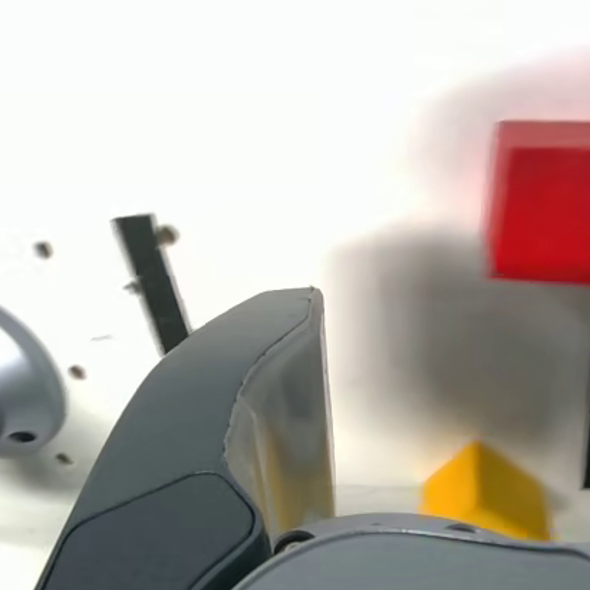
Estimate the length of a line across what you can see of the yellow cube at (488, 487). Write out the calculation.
Actual size ≈ 5.6 cm
Opposite edges: (433, 472), (551, 504)
Size in the image = √((551 - 433)² + (504 - 472)²) = 122 px
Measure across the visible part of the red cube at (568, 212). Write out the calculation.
Actual size ≈ 5.1 cm
Opposite edges: (562, 282), (577, 121)
Size in the image = √((577 - 562)² + (282 - 121)²) = 162 px
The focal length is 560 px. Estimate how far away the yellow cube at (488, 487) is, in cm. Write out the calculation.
Distance from the camera = focal length · actual size / size in the image = 560 · 5.6 / 122 = 25.7 cm
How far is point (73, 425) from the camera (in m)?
0.310
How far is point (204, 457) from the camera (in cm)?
7.7
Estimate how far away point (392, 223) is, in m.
0.212
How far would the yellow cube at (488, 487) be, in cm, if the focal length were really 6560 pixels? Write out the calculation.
Distance from the camera = focal length · actual size / size in the image = 6560 · 5.6 / 122 = 301.1 cm
